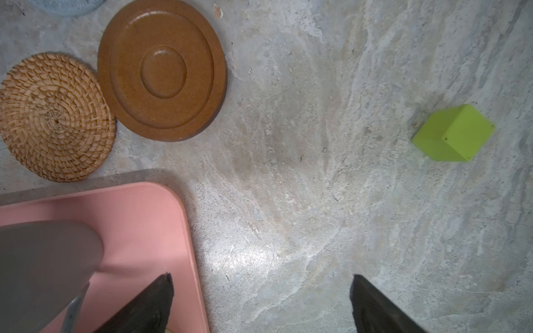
The axial distance from the jaws to the green cube is 8.0 centimetres.
Aiming the tool tip at the green cube without moving forward requires 14.9 centimetres right and 5.3 centimetres up.
